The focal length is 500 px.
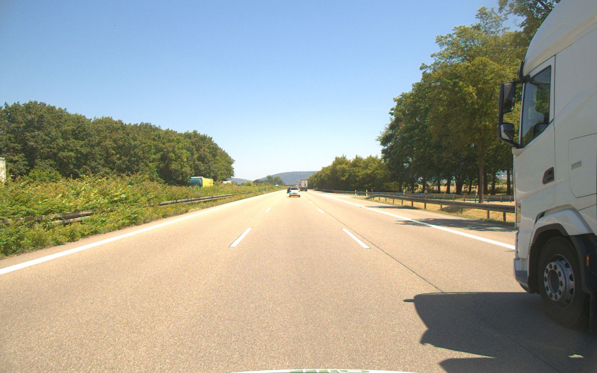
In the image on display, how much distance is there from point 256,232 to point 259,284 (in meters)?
9.34

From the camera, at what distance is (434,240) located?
14.8m

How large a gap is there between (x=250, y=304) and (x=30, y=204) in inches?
342

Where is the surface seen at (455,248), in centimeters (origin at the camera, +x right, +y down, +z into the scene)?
(388, 157, 1276)

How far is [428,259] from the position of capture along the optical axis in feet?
35.8

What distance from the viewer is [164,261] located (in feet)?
33.5

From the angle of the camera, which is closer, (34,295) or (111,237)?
(34,295)

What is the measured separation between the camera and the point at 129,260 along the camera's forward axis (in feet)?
34.0

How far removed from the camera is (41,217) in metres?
13.2

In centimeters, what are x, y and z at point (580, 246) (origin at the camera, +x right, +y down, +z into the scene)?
(295, 64, 535)

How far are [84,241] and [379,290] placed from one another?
9.79 m

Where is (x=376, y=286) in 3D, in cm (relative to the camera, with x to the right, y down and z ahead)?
(114, 152, 782)

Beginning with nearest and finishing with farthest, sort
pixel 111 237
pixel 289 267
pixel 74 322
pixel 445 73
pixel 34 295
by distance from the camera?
1. pixel 74 322
2. pixel 34 295
3. pixel 289 267
4. pixel 111 237
5. pixel 445 73

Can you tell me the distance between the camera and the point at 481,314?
20.0ft

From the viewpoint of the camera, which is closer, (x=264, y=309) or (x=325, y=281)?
(x=264, y=309)

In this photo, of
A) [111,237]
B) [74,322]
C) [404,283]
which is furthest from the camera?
[111,237]

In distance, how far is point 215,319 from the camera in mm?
5771

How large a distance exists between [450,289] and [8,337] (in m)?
5.77

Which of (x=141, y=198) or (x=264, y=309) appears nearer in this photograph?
(x=264, y=309)

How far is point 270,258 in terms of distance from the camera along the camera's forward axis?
10.8m

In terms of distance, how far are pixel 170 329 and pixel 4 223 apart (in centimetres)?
782

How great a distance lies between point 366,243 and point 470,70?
2667 cm

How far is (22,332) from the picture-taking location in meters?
5.27
